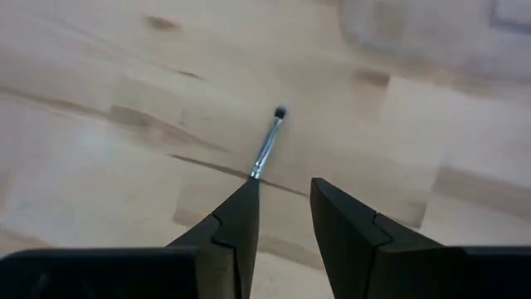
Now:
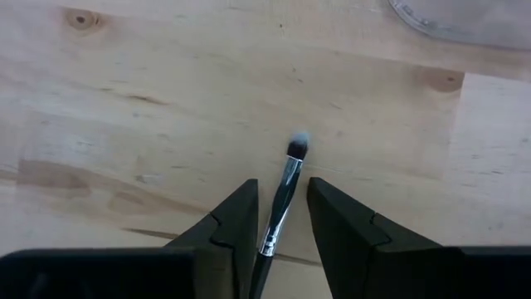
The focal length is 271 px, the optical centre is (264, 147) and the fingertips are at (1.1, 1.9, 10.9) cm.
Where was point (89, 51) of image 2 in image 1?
[160, 43]
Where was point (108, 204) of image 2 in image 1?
[160, 138]
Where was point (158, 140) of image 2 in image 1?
[195, 101]
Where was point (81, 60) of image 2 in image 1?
[155, 48]
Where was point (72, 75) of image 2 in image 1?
[149, 56]
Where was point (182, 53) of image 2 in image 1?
[216, 50]
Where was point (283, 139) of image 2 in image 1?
[271, 107]
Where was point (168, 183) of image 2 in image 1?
[199, 128]
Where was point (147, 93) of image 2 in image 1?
[192, 71]
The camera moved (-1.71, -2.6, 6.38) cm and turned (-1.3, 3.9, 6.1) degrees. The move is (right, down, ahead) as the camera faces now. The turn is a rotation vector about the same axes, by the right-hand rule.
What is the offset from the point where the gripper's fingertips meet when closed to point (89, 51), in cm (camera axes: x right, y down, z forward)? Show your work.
Match in image 1: (160, 43)
Lens distortion: small
Without the rotation = (160, 43) rotated by (1.3, -3.9, -6.1) degrees = (126, 46)
Disparity in x = 126 − 89 = 37 px
Pixels from centre = 126 − 264 = -138 px
Depth = (focal length × move right − pixels from centre × move ahead) ÷ disparity = (271 × (-1.71) − (-138) × 6.38) ÷ 37 = (-463.41 − (-880.44)) ÷ 37 = 417.03 ÷ 37 = 11.3 cm
Right of the camera = (x − centre x) × depth ÷ focal length = (89 − 264) × 11.3 ÷ 271 = -7.3 cm
Down from the camera = (y − centre y) × depth ÷ focal length = (51 − 147) × 11.3 ÷ 271 = -4.0 cm
From the fingertips = (right, down, depth) − fingertips = (-7.3, -4.0, 11.3) − (1.1, 1.9, 10.9) = (-8.4, -5.9, 0.4) cm
Would the fingertips close on that exact spot? no
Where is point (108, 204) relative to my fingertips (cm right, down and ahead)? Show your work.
Match in image 1: (160, 138)
Lens distortion: small
Without the rotation = (160, 138) rotated by (1.3, -3.9, -6.1) degrees = (137, 144)
Disparity in y = 144 − 204 = -60 px
Pixels from centre = 144 − 147 = -3 px
Depth = (focal length × move down − pixels from centre × move ahead) ÷ disparity = (271 × (-2.6) − (-3) × 6.38) ÷ (-60) = (-704.6 − (-19.14)) ÷ (-60) = -685.46 ÷ (-60) = 11.4 cm
Right of the camera = (x − centre x) × depth ÷ focal length = (108 − 264) × 11.4 ÷ 271 = -6.6 cm
Down from the camera = (y − centre y) × depth ÷ focal length = (204 − 147) × 11.4 ÷ 271 = 2.4 cm
From the fingertips = (right, down, depth) − fingertips = (-6.6, 2.4, 11.4) − (1.1, 1.9, 10.9) = (-7.7, 0.5, 0.5) cm
Would the fingertips close on that exact spot? no
